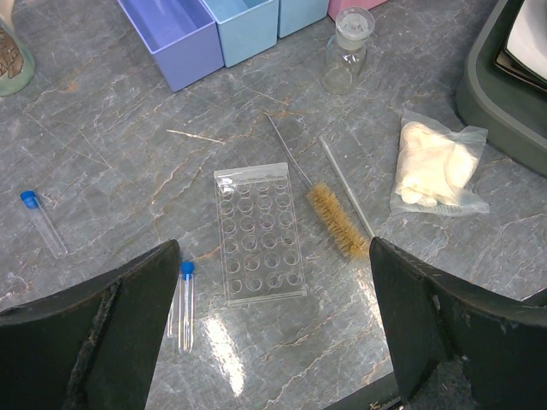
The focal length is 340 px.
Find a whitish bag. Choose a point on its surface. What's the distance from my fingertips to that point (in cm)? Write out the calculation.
Where the fingertips would meet: at (274, 248), depth ≈ 14.9 cm
Whitish bag: at (438, 161), depth ≈ 35.4 cm
Forward = object depth − fingertip depth = 35.4 − 14.9 = 20.5 cm
Right of the fingertips ≈ 17.1 cm
Down from the fingertips ≈ -6.6 cm
Total distance = √(forward² + right² + down²) = √(20.5² + 17.1² + (-6.6)²) = 27.5 cm
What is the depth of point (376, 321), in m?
0.333
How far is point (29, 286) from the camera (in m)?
0.335
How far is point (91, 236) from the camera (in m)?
0.350
